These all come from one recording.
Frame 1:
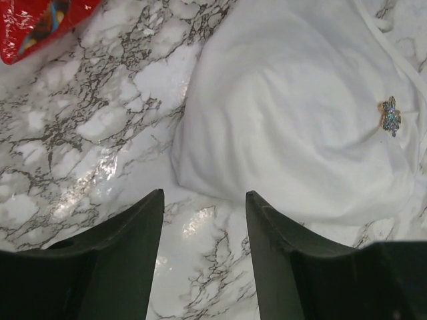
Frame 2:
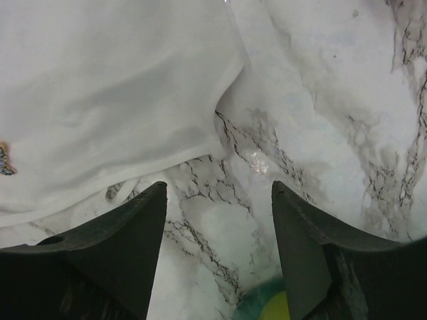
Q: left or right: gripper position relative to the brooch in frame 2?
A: right
